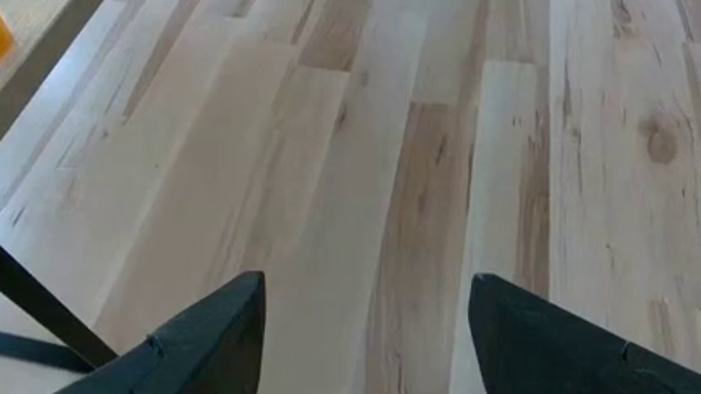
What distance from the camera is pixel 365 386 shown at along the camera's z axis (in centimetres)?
25.4

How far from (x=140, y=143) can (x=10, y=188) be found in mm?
82

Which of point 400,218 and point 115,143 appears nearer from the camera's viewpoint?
point 400,218

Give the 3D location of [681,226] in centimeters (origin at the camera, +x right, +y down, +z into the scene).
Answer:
(18.3, 1.7, 30.3)

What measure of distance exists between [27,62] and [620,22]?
1.284 feet

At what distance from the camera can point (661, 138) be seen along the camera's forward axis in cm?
34.0

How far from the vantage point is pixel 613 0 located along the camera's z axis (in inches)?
16.52

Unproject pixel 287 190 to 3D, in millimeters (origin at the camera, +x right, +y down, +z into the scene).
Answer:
(-38, -4, 321)

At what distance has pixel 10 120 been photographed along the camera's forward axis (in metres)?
0.166

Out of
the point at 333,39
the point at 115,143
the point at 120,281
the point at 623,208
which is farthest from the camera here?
the point at 333,39

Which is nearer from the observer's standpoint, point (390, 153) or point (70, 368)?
point (70, 368)

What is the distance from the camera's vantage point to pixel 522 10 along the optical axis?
0.414 meters

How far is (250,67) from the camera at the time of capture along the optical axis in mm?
382

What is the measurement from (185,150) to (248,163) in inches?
1.71

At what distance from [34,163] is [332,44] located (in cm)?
21.7

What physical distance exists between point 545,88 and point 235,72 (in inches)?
8.35

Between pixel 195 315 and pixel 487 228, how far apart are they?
0.799ft

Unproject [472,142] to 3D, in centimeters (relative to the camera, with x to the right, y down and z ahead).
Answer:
(7.5, -3.4, 34.0)

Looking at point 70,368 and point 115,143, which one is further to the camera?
point 115,143

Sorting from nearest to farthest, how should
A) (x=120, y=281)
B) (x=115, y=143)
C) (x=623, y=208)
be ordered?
(x=120, y=281)
(x=623, y=208)
(x=115, y=143)

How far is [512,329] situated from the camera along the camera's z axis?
8.8 centimetres

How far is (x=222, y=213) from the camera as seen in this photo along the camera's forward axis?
0.311 meters

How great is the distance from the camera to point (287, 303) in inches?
10.97
